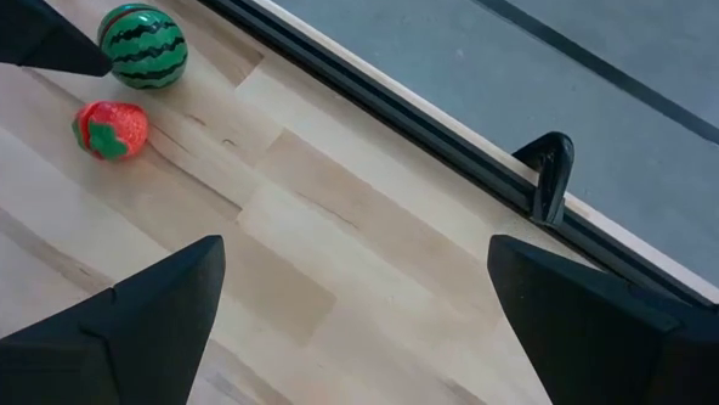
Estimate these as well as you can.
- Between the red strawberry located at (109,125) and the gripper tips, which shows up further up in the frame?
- The red strawberry located at (109,125) is further up in the frame.
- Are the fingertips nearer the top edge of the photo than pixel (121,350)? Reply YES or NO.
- YES.
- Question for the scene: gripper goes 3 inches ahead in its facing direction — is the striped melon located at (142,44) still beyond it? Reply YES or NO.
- YES
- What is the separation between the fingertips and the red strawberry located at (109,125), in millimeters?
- The distance from the fingertips to the red strawberry located at (109,125) is 241 millimeters.
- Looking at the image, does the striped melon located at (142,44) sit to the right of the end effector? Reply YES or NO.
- NO
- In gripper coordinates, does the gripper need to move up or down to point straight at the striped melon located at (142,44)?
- For pointing at the striped melon located at (142,44), the required vertical shift in gripper coordinates is up.
